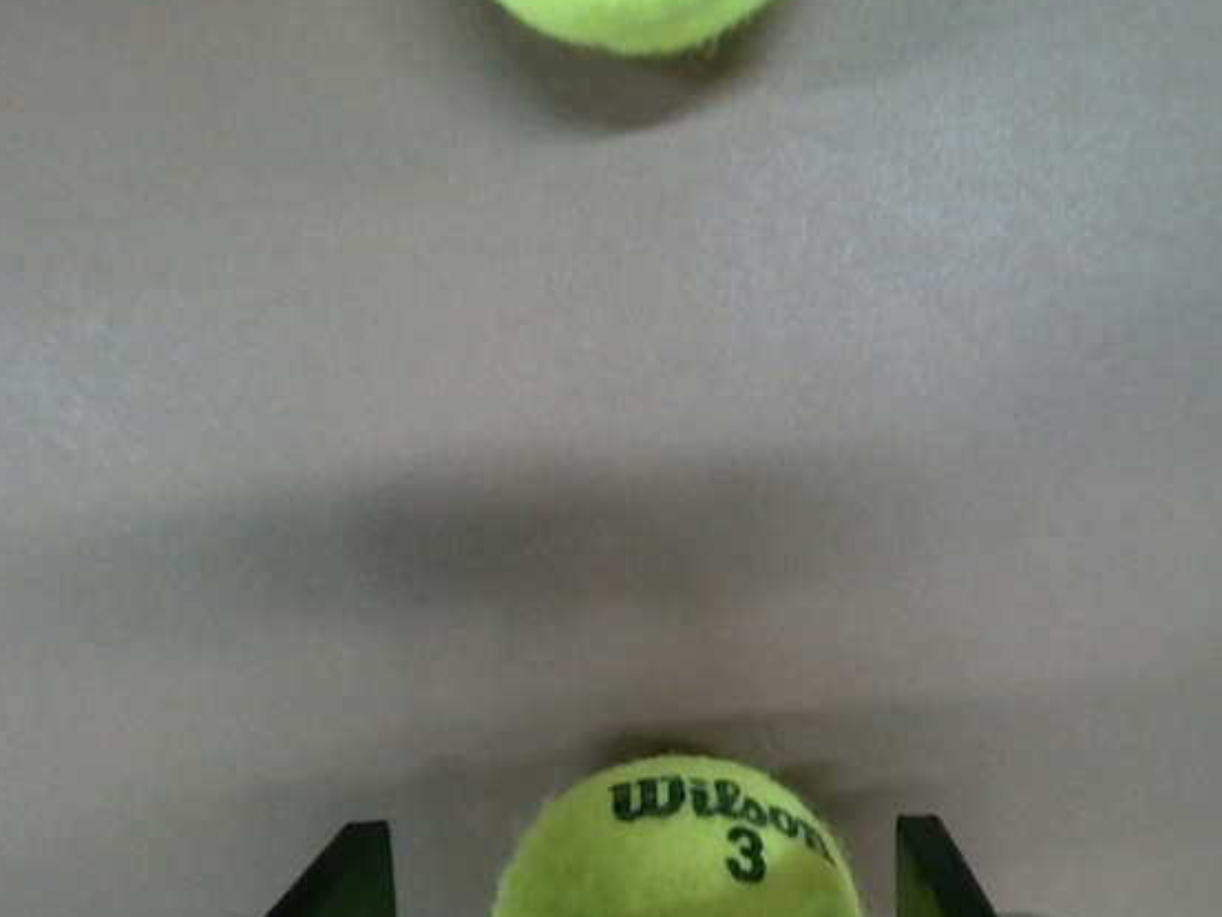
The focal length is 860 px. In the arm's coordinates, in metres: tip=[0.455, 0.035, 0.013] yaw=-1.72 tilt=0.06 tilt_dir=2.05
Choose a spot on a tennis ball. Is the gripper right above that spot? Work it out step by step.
Tennis ball: at (681, 915)
Spot straight below the gripper: (645, 833)
Error right in the image: about 0.009 m
Error up in the image: about 0.002 m
Image right, in the arm's axes = (cos(yaw), sin(yaw)) = (cos(-1.72), sin(-1.72)) = (-0.149, -0.989)
Image up, in the arm's axes = (-sin(yaw), cos(yaw)) = (0.989, -0.149)
Move = error right * image right + error up * image up = 0.009 * (-0.149, -0.989) + 0.002 * (0.989, -0.149) = (0.001, -0.009) m
Goal = tip + move = (0.455, 0.035) + (0.001, -0.009) = (0.456, 0.026) m
Distance to move = sqrt(0.001^2 + (-0.009)^2) = 0.009 m
Lined up (within 0.02 m)? 0.009 < 0.02, so yes
